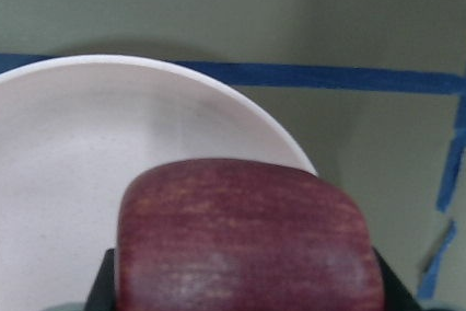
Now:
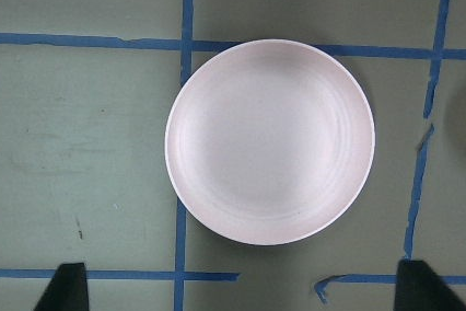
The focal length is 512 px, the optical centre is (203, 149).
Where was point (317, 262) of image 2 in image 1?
out of view
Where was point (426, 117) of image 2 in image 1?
[441, 208]
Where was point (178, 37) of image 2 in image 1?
out of view
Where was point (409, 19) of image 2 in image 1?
[418, 10]
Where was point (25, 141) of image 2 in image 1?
out of view
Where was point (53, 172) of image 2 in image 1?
out of view
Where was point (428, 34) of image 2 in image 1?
[455, 43]
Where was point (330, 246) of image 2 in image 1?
out of view
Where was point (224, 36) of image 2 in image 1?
[10, 42]
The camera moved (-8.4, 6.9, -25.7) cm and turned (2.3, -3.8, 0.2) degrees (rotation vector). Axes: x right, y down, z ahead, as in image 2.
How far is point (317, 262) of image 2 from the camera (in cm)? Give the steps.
Same point in image 1: out of view, so can't triangulate
Depth ≈ 53.2 cm
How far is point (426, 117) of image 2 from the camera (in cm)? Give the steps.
Same point in image 1: (441, 208)
Lens distortion: small
Corrected for the turn = (441, 208) rotated by (-2.3, 3.8, -0.2) degrees = (485, 230)
Shift in y = 230 − 117 = 113 px
Pixels from centre = 230 − 149 = 81 px
Depth = (focal length × move down − pixels from centre × move ahead) / shift = (512 × 6.9 − 81 × (-25.7)) / 113 = (3532.8 − (-2081.7)) / 113 = 5614.5 / 113 = 49.7 cm
